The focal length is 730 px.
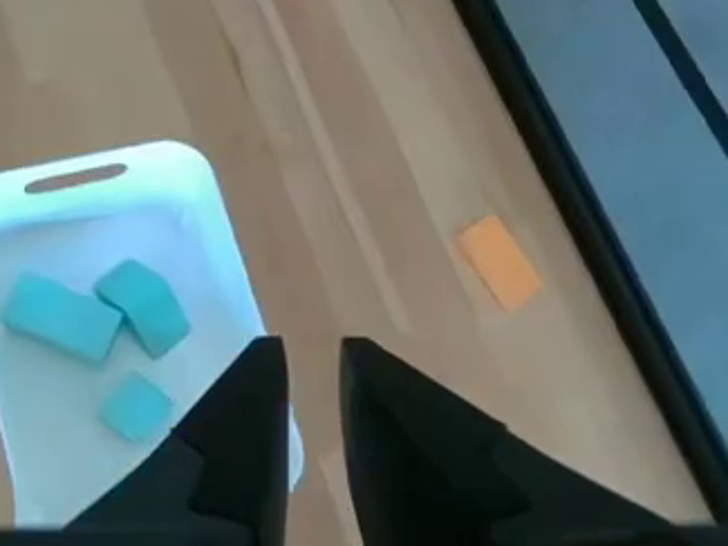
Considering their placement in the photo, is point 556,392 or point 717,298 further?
point 717,298

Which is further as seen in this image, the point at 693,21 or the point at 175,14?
the point at 693,21

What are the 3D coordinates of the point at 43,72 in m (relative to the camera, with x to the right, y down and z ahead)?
(-0.215, -0.135, 0.453)

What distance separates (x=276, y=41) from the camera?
525 mm

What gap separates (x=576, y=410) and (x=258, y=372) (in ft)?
1.55

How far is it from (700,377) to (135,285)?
5.036 ft

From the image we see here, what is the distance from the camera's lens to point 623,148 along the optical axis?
1.81 m

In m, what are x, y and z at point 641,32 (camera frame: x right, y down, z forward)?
(0.696, -0.617, 1.960)

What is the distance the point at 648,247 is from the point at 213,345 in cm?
149.9

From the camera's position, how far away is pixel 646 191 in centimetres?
179.8

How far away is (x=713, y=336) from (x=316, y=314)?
1.49 m

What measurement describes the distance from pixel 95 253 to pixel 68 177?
64mm

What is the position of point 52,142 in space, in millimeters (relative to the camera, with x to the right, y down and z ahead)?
(-203, -86, 442)

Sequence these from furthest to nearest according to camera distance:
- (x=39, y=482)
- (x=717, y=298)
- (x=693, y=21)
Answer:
(x=693, y=21)
(x=717, y=298)
(x=39, y=482)

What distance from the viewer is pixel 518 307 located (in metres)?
0.53

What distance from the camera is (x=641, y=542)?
42mm

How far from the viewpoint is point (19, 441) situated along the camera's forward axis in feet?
1.25

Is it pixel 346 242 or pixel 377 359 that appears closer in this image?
pixel 377 359

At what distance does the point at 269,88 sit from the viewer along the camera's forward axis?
0.51m

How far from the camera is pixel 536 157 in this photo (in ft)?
1.88

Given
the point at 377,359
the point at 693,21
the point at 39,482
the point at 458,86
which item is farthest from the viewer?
the point at 693,21

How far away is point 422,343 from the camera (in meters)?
0.50

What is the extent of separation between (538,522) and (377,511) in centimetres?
3.1
